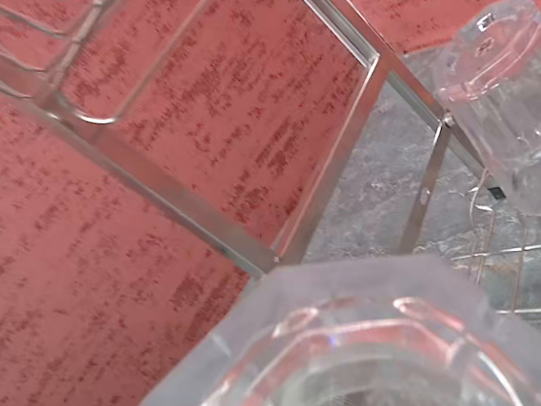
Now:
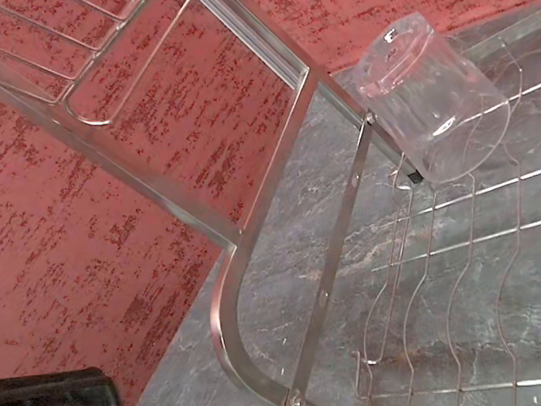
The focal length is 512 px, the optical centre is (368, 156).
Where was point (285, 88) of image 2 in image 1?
[356, 65]
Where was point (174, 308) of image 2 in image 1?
[225, 291]
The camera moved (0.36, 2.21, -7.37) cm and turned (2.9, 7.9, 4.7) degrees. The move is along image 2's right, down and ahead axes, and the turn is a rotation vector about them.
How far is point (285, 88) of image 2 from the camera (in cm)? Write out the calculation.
Match in image 1: (356, 65)
Lens distortion: small, but non-square pixels can throw off triangulation
Estimated depth ≈ 87.3 cm
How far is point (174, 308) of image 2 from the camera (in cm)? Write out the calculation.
Match in image 1: (225, 291)
Lens distortion: small, but non-square pixels can throw off triangulation
Estimated depth ≈ 72.5 cm
